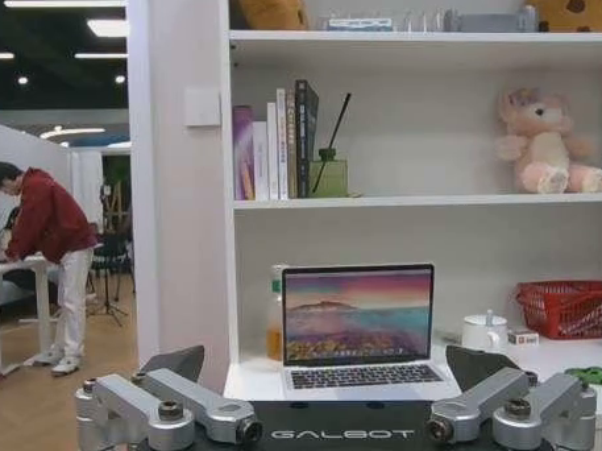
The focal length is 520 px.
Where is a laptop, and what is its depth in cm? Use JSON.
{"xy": [357, 322], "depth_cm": 102.2}
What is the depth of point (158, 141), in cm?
129.7
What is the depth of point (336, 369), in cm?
100.8
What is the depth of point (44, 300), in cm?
383.0
